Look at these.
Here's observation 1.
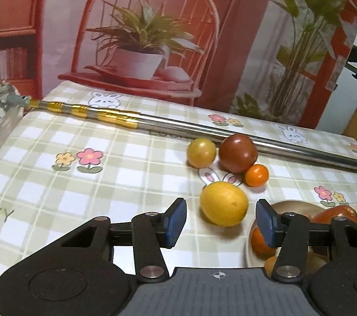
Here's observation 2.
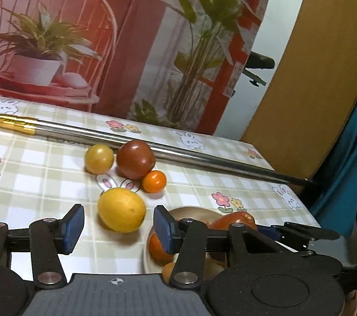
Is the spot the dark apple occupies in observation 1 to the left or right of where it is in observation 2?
Right.
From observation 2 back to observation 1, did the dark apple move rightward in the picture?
Yes.
